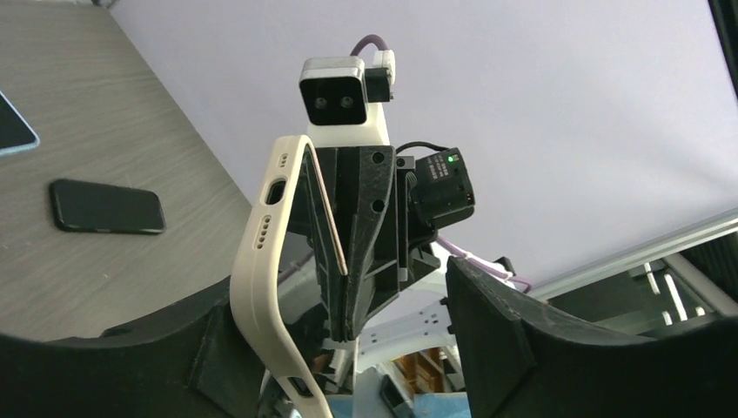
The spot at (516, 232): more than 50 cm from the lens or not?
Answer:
Yes
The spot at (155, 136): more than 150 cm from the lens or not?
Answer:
No
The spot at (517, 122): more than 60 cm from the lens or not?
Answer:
Yes
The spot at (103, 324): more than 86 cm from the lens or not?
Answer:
No
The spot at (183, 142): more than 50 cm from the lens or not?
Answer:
Yes
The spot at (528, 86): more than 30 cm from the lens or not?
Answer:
Yes
